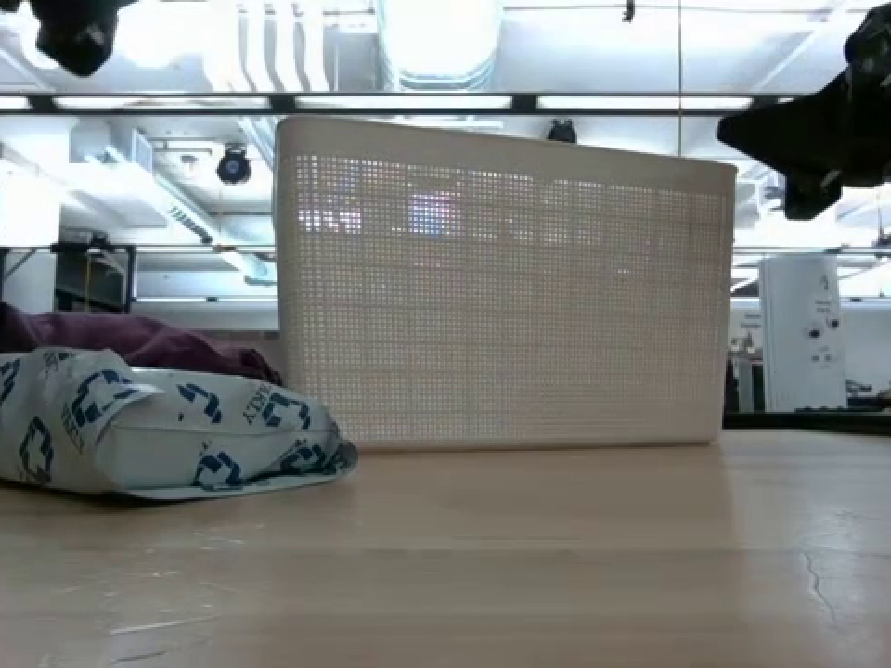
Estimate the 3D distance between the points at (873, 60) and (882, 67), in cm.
1.0
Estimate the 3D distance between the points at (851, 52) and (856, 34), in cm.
1.4
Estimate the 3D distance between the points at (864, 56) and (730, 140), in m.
0.106
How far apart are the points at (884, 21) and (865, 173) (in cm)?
9.2
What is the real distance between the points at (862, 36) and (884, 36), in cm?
2.3
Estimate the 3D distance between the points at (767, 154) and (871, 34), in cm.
9.9
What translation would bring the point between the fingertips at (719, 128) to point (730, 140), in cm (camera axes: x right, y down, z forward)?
0.7, 0.8, -0.1
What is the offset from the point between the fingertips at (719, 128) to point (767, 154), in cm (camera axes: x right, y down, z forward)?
2.9, 1.9, -0.5
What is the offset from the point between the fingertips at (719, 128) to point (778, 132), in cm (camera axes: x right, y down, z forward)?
2.7, 1.0, -2.2
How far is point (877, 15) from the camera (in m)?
0.384
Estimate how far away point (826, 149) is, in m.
0.368
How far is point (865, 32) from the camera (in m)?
0.399
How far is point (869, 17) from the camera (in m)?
0.391
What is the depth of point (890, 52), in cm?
38.2
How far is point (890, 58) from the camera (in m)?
0.383
